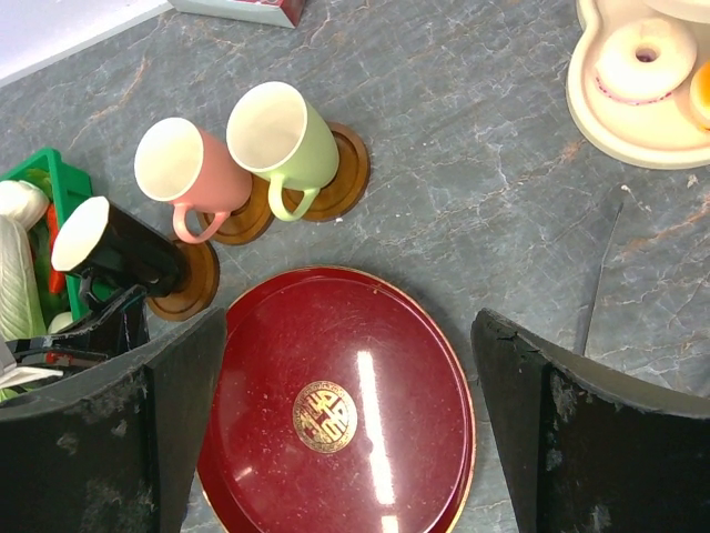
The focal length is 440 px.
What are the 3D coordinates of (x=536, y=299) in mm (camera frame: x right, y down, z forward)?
(164, 28, 387)

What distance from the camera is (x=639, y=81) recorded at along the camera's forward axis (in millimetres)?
351

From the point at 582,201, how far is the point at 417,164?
15.7 cm

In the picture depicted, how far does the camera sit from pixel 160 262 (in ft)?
1.51

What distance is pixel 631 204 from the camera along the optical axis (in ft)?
1.21

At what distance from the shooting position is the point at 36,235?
0.57 metres

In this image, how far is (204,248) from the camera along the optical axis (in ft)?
1.67

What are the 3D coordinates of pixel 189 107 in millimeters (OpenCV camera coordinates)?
(-213, -209, 560)

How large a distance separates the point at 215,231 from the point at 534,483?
1.521ft

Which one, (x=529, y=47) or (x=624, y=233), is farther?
(x=529, y=47)

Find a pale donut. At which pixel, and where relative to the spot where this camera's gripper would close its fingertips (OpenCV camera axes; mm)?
(643,61), offset (241, -187, 204)

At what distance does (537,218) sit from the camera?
39.5cm

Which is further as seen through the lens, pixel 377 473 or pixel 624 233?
pixel 377 473

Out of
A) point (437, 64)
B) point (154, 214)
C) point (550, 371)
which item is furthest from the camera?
point (154, 214)

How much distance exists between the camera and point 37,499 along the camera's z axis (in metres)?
0.06

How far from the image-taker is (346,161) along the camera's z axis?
18.12 inches

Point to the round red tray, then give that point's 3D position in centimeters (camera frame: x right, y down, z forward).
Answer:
[344,389], at (-0.9, 12.1, 43.4)

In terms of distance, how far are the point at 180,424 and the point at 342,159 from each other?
0.39 metres

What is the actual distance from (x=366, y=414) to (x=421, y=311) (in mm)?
118
